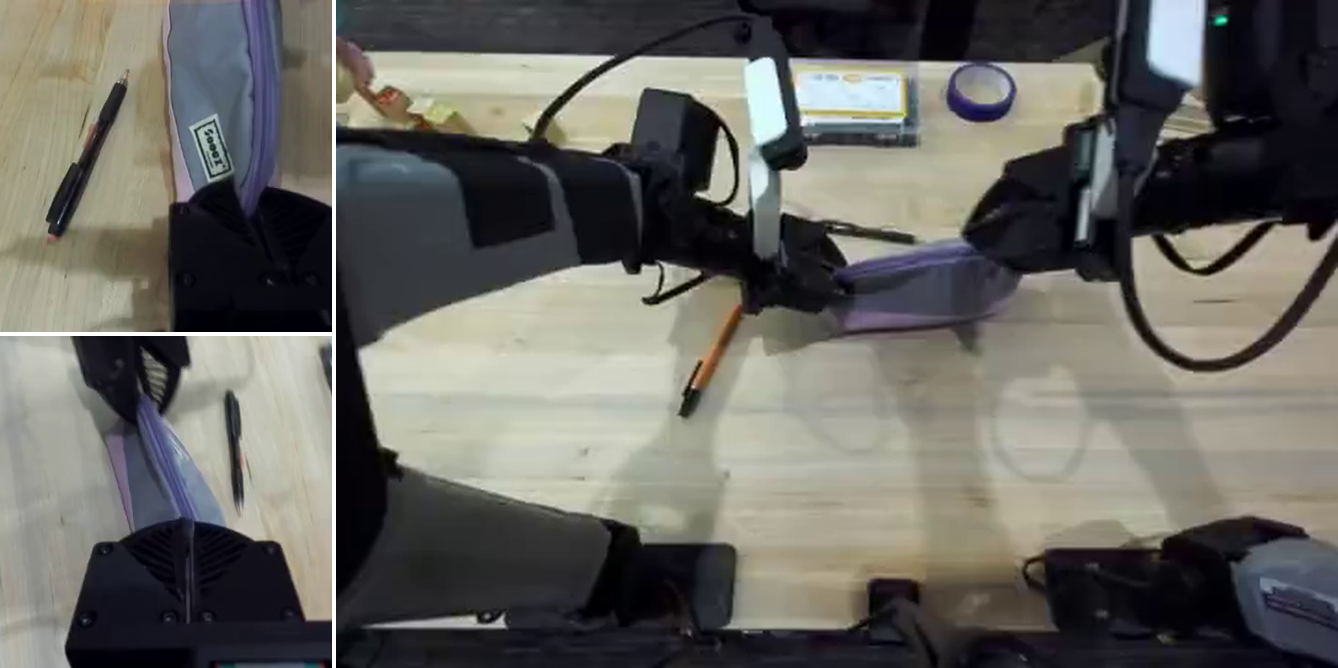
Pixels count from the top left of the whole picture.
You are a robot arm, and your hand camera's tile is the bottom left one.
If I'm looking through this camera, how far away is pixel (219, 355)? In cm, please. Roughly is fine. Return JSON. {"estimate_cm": 41}
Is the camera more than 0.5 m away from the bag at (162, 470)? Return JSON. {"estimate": false}
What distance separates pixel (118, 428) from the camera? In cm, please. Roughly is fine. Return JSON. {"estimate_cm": 35}
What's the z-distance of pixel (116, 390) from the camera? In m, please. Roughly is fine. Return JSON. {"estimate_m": 0.28}
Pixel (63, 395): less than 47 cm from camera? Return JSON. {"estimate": true}
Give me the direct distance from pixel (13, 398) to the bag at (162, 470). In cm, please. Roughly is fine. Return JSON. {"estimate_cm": 20}
